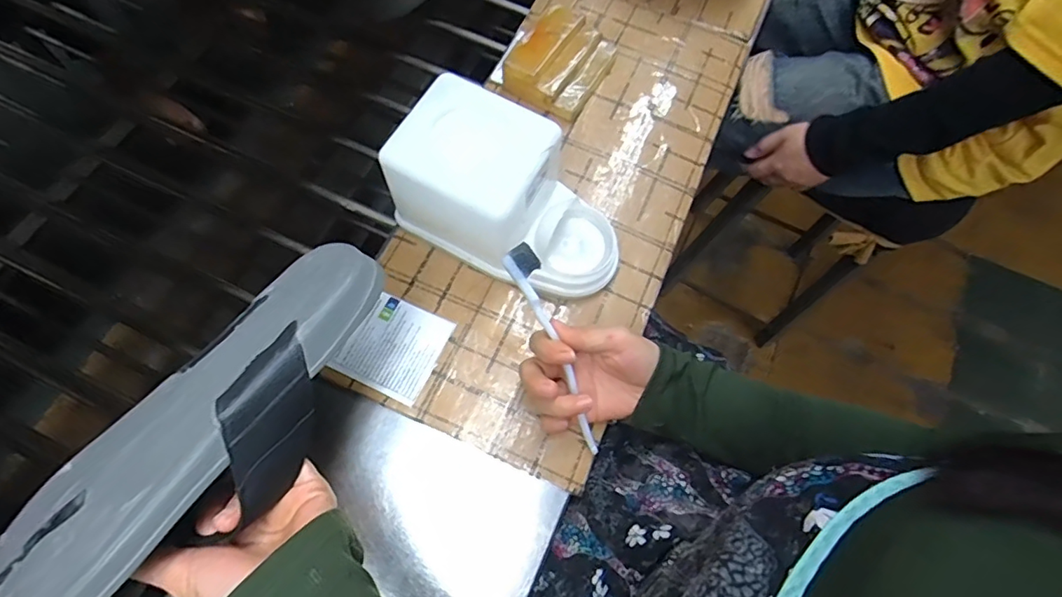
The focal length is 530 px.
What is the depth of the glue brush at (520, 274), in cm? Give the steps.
Opposite edges: (507, 253), (598, 451)
Real size parallel to the image plane ≈ 15.8 cm
Apparent size = √((598 − 507)² + (451 − 253)²) = 218 px
Depth = focal length × real size / apparent size = 530 × 15.8 / 218 = 38.4 cm
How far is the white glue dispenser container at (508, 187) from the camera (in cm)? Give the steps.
Opposite edges: (381, 147), (618, 265)
Real size parallel to the image plane ≈ 21.5 cm
Apparent size = √((618 − 381)² + (265 − 147)²) = 265 px
Depth = focal length × real size / apparent size = 530 × 21.5 / 265 = 43.0 cm
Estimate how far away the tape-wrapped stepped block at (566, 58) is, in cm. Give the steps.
Opposite edges: (583, 16), (523, 103)
Real size parallel to the image plane ≈ 10.5 cm
Apparent size = √((583 − 523)² + (103 − 16)²) = 106 px
Depth = focal length × real size / apparent size = 530 × 10.5 / 106 = 52.5 cm
